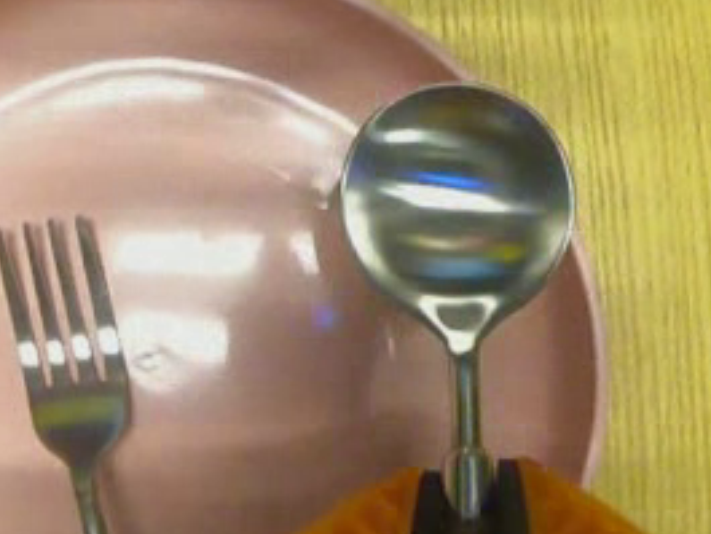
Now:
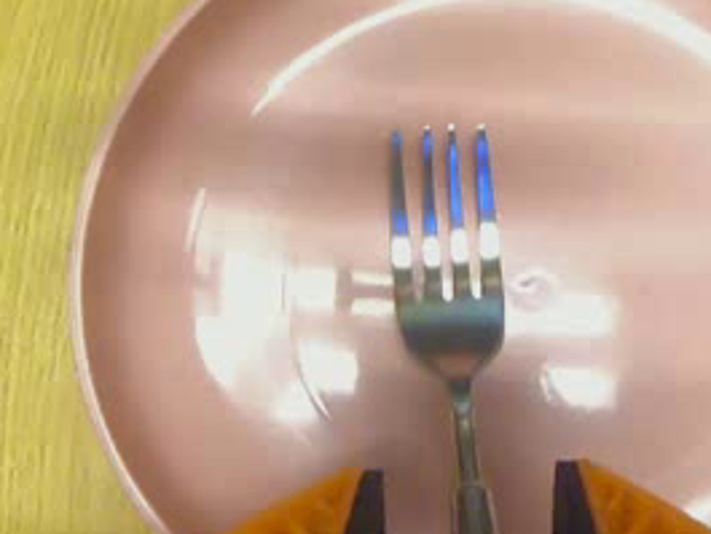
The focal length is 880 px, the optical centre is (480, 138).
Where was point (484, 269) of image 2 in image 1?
[107, 361]
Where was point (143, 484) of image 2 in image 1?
out of view
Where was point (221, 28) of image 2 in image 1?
out of view
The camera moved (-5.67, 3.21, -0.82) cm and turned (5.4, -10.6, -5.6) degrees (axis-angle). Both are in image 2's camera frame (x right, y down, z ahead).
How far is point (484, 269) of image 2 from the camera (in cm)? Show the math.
Match in image 1: (107, 361)
Lens distortion: too large to triangulate
Depth ≈ 18.8 cm
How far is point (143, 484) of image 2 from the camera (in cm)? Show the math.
Match in image 1: out of view, so can't triangulate
Depth ≈ 15.2 cm
